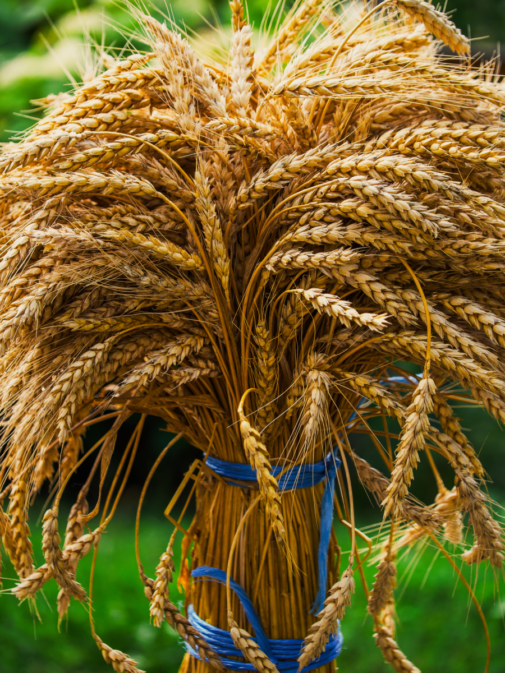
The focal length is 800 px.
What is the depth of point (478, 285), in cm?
49.7
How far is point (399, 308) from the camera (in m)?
0.474
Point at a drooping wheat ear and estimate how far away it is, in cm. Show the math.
Pixel: (212, 231)
Opposite edges: (197, 171), (228, 305)
Apparent size = sqrt((228 - 197)^2 + (305 - 171)^2) = 138 px
Actual size ≈ 8.3 cm
Depth = focal length * actual size / apparent size = 800 * 8.3 / 138 = 48.1 cm
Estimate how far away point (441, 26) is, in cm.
52.2
